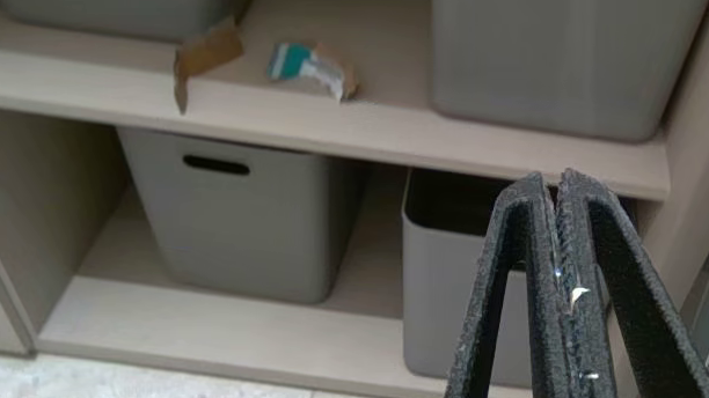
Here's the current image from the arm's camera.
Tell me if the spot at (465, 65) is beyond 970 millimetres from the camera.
no
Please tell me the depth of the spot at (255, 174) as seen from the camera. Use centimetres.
about 88.0 centimetres
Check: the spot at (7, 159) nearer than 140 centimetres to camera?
yes
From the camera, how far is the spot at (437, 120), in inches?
about 28.5 inches
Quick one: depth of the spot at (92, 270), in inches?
about 43.1 inches
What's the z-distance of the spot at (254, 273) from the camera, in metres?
about 1.025 metres
